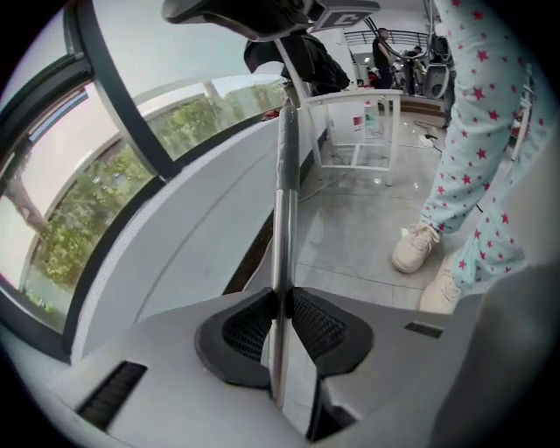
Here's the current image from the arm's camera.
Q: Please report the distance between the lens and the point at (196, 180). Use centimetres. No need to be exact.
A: 29 centimetres or so.
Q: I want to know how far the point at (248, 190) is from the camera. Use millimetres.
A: Close to 438 millimetres.
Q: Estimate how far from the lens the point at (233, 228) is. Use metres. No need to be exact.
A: 0.41 metres from the camera.
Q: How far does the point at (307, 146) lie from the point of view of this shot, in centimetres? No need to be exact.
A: Roughly 77 centimetres.
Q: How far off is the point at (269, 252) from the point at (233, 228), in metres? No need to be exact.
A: Close to 0.19 metres.
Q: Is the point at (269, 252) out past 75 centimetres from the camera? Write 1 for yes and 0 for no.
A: 0
